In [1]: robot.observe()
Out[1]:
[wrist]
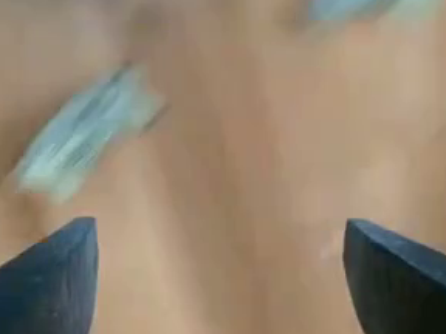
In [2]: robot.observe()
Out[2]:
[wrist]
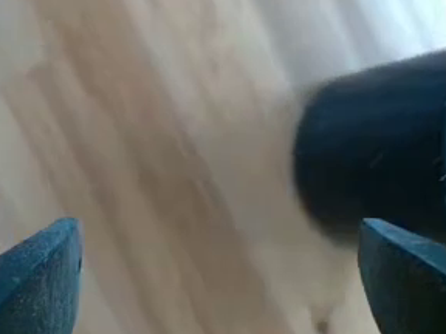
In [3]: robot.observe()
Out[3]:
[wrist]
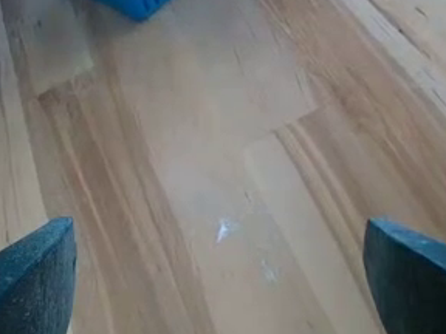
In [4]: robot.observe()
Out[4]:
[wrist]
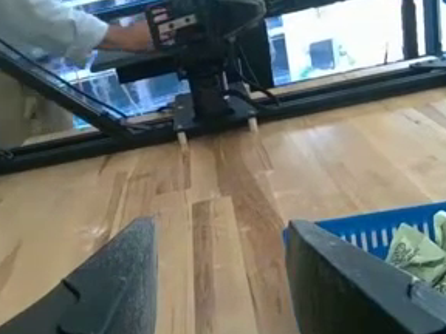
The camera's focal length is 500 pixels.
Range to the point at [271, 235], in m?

0.477 metres

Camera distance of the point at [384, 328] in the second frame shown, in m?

0.100 metres

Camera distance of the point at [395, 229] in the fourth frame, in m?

0.366 metres

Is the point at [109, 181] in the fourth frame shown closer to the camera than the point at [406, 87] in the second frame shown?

nope

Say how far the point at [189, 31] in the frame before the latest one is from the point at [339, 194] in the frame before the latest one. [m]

0.121 metres

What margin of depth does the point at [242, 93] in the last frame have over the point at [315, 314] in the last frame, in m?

0.699 metres

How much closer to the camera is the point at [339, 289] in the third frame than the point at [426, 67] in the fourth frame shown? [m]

0.667 metres

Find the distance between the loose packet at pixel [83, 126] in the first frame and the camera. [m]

0.192 metres

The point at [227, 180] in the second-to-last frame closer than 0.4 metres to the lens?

yep

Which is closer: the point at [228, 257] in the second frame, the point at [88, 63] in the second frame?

the point at [88, 63] in the second frame

